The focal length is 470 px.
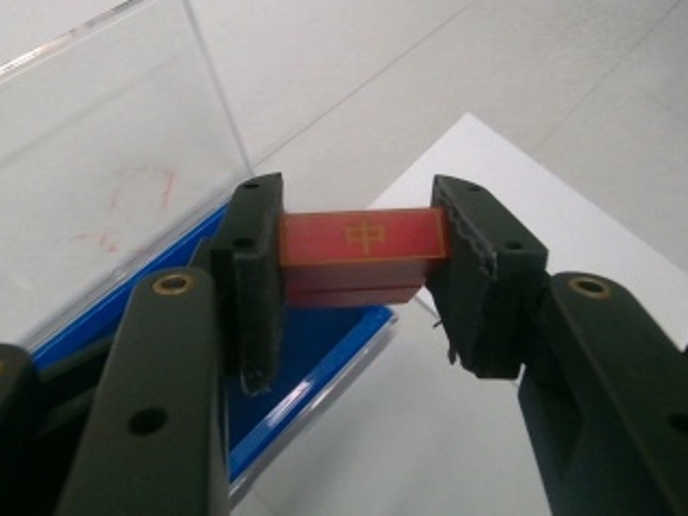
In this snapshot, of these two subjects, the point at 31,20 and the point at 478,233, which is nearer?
the point at 478,233

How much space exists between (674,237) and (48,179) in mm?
305

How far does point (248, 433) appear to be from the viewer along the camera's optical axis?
0.535 feet

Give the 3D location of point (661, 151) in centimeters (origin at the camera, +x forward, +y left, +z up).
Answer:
(26.5, -17.6, 5.9)

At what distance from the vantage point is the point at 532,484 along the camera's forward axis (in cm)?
18.3

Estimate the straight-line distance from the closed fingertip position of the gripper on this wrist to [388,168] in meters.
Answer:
0.134

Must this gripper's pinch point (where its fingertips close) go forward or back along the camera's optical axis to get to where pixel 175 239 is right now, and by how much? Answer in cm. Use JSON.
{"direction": "forward", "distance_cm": 9.6}

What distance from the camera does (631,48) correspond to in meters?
0.297

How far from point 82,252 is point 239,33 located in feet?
0.487

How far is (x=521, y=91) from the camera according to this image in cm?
26.9

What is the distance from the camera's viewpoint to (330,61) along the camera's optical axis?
0.258m

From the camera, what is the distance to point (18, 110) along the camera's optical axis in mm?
217

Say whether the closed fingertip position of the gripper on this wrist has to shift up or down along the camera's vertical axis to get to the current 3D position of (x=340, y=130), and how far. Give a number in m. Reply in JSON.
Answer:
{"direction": "up", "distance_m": 0.061}

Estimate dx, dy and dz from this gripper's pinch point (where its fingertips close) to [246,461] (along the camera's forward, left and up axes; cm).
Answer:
(5.1, 3.4, -7.5)

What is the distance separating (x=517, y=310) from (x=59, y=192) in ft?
0.666

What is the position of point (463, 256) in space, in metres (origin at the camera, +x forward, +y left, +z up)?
(0.095, -0.024, 0.000)

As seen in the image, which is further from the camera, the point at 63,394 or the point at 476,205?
the point at 476,205

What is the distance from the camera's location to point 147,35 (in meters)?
0.248

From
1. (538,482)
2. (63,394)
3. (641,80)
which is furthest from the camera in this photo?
(641,80)

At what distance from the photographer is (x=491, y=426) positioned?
0.623 feet

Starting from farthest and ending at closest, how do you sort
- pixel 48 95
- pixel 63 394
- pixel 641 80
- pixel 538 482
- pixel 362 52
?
pixel 641 80 → pixel 362 52 → pixel 48 95 → pixel 538 482 → pixel 63 394

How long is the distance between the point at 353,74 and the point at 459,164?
0.253ft

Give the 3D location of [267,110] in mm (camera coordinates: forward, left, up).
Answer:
(239, 39, 76)

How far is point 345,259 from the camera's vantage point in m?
0.099

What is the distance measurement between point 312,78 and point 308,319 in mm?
139

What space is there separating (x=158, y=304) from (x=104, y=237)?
0.493 ft
